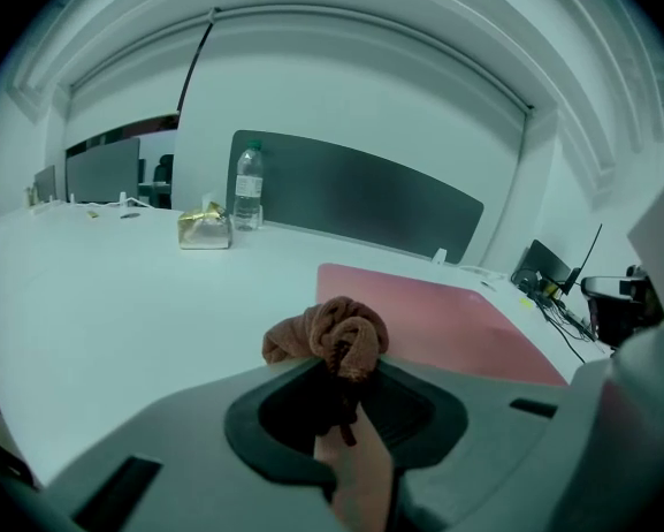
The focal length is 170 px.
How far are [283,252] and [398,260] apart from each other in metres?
0.308

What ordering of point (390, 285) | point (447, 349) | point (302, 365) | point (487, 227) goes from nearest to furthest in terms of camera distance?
point (302, 365) < point (447, 349) < point (390, 285) < point (487, 227)

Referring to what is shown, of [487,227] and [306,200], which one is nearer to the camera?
[306,200]

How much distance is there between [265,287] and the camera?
0.235 metres

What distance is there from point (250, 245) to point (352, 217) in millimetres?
280

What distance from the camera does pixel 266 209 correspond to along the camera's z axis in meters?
0.463

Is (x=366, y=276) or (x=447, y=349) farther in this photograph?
(x=366, y=276)

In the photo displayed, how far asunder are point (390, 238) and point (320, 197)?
0.239 meters

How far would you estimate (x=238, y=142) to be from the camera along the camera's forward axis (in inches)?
14.83

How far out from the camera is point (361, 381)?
84mm

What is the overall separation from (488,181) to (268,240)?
1.050 metres

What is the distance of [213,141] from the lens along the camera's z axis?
0.586m

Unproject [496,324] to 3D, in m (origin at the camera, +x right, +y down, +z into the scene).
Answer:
(0.334, 0.116, 0.257)

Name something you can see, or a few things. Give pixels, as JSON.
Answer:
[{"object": "clear plastic bottle", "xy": [246, 188]}, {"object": "bunched brown cloth", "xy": [332, 335]}]

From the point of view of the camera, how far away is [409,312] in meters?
0.244

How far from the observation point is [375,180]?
433 millimetres

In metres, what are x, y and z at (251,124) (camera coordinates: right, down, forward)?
(-0.334, -0.575, 0.573)

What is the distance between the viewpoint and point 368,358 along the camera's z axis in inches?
3.44
